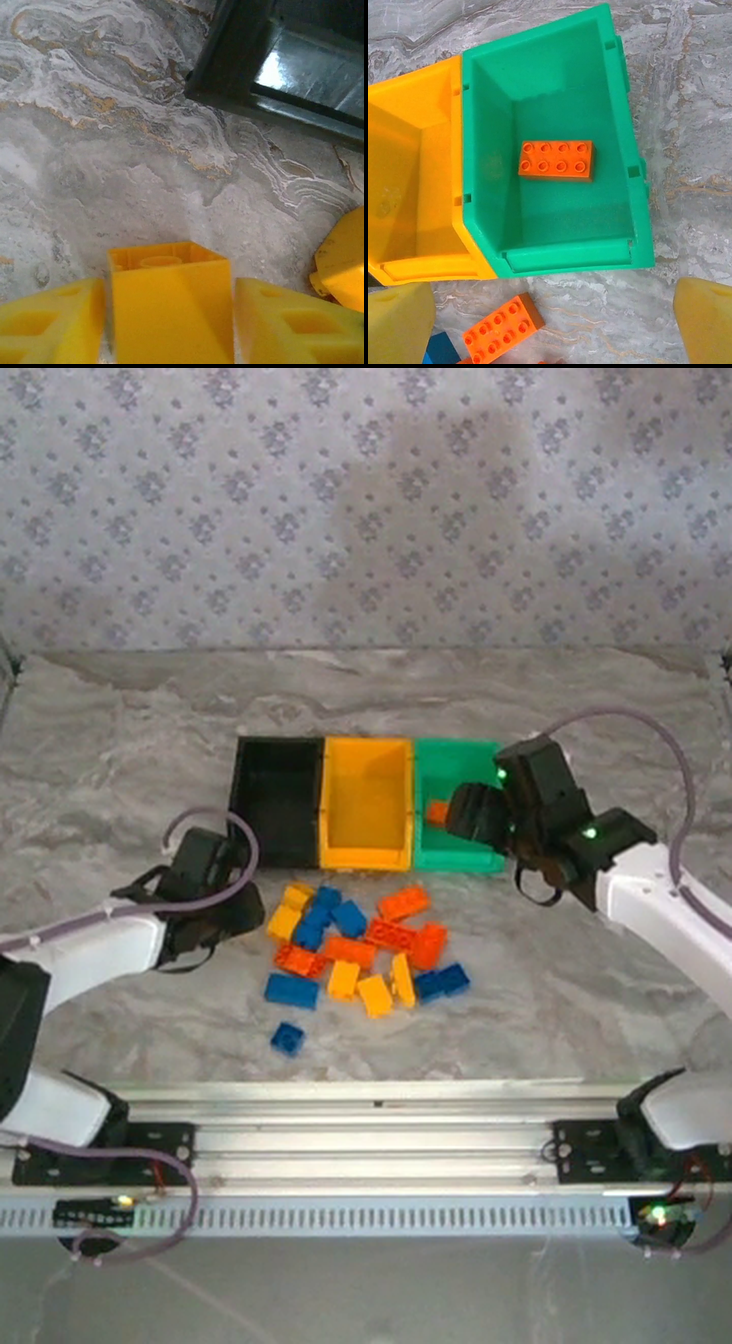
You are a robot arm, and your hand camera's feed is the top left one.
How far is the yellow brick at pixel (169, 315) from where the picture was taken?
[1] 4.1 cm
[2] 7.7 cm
[2] 7.7 cm

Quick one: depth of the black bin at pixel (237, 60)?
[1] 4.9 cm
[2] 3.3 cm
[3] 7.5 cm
[3] 7.5 cm

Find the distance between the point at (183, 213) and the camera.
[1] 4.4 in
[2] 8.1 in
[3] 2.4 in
[1] 4.4 in

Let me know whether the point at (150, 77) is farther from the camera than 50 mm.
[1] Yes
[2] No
[1] Yes

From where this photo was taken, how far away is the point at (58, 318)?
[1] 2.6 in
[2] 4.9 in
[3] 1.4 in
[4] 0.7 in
[1] 2.6 in

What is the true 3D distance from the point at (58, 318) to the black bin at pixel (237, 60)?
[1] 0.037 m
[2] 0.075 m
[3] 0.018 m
[2] 0.075 m

